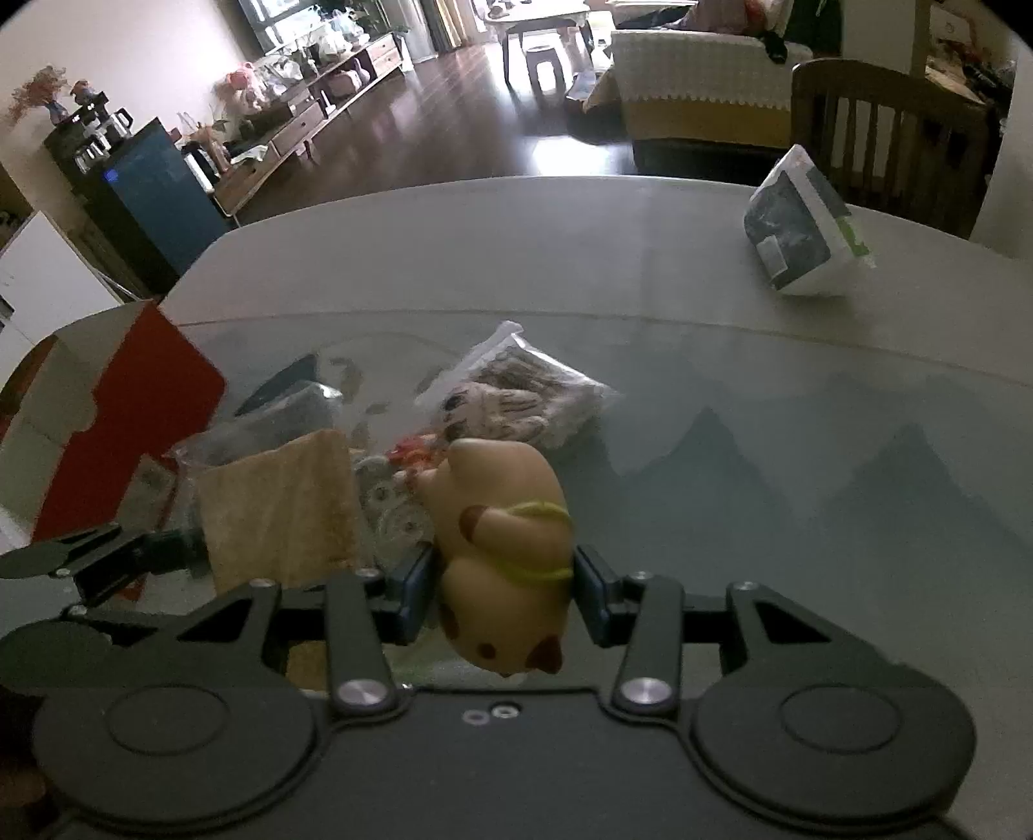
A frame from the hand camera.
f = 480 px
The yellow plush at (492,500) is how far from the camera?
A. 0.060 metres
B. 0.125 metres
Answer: B
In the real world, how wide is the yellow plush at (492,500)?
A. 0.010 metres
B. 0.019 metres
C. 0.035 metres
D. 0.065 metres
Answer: C
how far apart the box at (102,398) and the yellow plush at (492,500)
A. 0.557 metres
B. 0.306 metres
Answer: B
